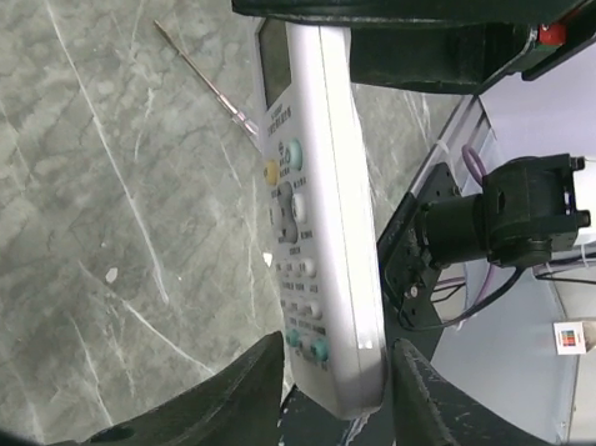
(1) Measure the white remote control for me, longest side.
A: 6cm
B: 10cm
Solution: B
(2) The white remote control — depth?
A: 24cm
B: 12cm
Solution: B
